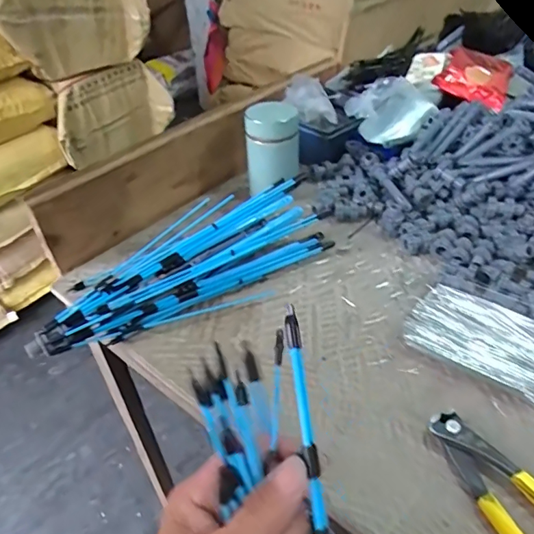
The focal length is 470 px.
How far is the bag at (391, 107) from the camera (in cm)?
65.5
